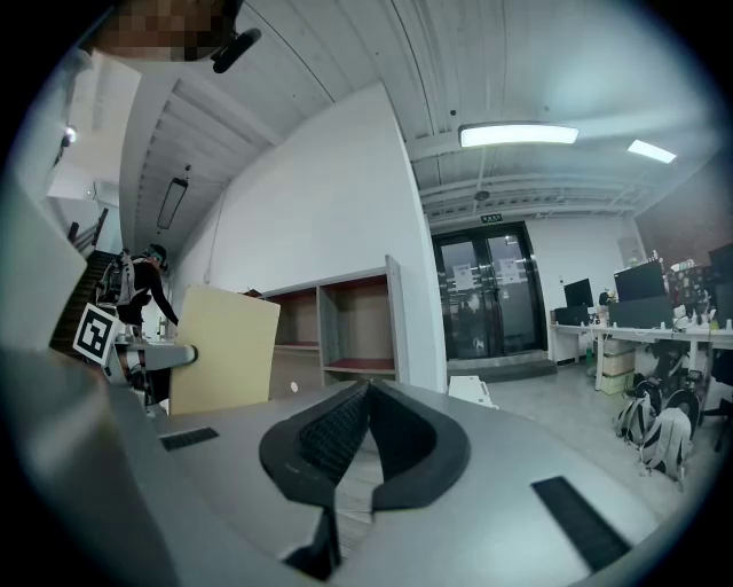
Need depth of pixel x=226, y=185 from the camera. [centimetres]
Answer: 160.8 cm
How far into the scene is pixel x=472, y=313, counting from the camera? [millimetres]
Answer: 2806 mm
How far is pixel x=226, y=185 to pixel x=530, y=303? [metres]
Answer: 5.008 m
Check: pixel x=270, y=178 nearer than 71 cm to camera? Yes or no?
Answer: no
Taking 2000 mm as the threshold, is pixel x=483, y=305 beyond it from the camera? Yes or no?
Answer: yes
